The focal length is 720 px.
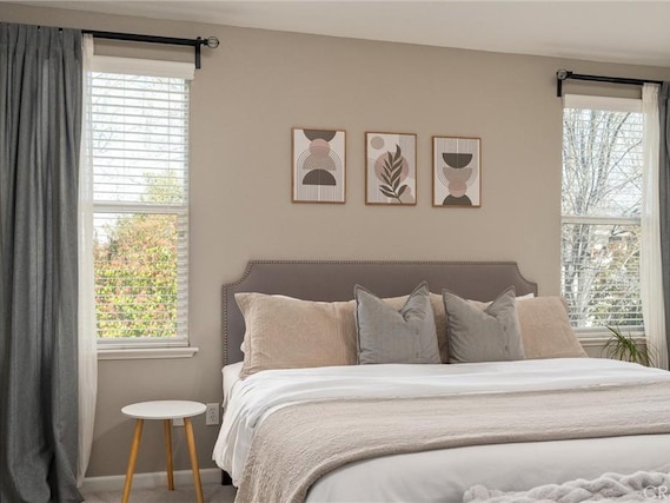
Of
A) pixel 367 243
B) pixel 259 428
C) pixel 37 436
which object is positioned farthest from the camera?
pixel 367 243

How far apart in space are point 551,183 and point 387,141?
1072mm

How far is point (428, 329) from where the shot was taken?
11.0 ft

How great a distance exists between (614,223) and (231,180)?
2.43 metres

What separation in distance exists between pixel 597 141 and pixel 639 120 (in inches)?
13.1

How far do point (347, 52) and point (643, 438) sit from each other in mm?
2672

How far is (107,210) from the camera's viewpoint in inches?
146

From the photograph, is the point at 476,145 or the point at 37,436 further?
the point at 476,145

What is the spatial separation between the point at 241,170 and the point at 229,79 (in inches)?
19.2

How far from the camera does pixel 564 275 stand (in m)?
4.43

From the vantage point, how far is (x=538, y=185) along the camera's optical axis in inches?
170

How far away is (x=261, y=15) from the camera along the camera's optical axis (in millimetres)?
3726

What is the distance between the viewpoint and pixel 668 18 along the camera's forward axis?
3850mm

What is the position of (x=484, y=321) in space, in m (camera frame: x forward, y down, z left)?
(3.40, 0.33, -0.71)

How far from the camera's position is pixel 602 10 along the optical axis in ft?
12.3

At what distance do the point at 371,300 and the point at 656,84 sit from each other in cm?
251

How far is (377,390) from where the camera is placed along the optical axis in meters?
2.66

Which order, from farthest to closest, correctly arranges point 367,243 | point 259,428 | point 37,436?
point 367,243, point 37,436, point 259,428

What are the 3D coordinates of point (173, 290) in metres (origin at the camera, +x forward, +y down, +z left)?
(3.81, 0.21, 0.86)

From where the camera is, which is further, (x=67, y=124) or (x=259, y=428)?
(x=67, y=124)

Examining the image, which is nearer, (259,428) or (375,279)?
(259,428)

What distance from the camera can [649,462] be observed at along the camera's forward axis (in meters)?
1.99

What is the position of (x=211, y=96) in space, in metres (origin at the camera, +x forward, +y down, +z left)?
(3.81, -0.82, 0.66)
